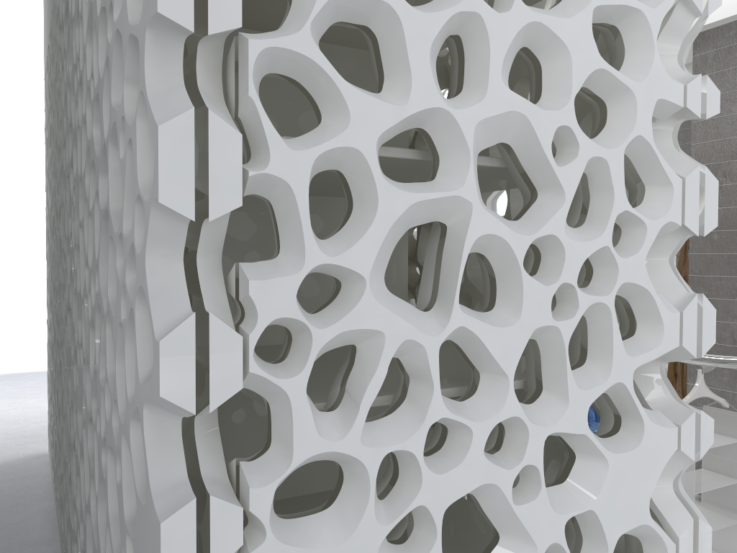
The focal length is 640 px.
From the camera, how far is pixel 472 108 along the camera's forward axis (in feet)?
3.74

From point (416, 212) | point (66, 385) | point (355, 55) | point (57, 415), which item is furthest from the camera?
point (57, 415)

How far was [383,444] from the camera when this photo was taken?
3.53 ft

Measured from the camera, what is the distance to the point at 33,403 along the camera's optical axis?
712 cm

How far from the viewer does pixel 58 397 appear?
3593mm

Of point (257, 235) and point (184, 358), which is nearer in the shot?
point (184, 358)

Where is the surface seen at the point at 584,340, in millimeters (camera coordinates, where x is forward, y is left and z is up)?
(1444, -489, -144)

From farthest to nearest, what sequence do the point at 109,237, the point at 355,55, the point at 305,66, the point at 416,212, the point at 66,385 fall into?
1. the point at 66,385
2. the point at 355,55
3. the point at 109,237
4. the point at 416,212
5. the point at 305,66

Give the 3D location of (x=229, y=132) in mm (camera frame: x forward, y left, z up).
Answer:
(934, 203, 210)

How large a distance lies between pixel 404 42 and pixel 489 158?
1.20 feet

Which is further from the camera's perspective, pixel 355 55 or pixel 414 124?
pixel 355 55

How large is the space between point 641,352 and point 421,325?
0.57m

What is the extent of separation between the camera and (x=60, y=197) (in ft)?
10.7

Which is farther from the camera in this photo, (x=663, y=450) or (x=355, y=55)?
(x=355, y=55)

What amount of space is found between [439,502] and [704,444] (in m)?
0.75

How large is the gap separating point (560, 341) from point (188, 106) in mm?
819

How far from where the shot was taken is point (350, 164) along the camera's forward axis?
1.06 m

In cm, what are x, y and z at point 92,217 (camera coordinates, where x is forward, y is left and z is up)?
(174, 75, 16)

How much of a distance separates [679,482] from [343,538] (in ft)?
3.11

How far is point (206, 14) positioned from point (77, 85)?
1.33 meters

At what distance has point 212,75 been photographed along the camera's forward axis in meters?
1.02

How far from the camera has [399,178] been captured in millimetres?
1559

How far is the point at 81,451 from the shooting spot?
7.16ft
